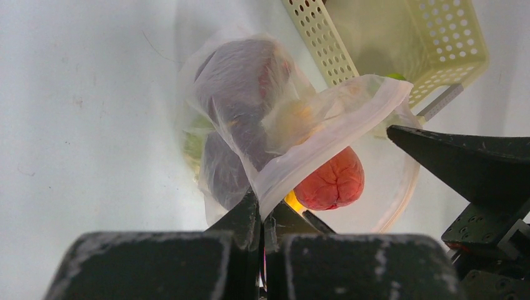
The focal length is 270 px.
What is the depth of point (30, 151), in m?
0.287
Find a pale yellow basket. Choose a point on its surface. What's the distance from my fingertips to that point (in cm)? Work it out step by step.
Where the fingertips would meet: at (263, 185), depth ≈ 14.9 cm
Pale yellow basket: at (411, 37), depth ≈ 43.5 cm
Forward = object depth - fingertip depth = 43.5 - 14.9 = 28.6 cm
Right of the fingertips ≈ 23.8 cm
Down from the fingertips ≈ -20.3 cm
Distance = √(forward² + right² + down²) = √(28.6² + 23.8² + (-20.3)²) = 42.4 cm
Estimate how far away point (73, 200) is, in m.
0.305
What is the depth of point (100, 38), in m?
0.298
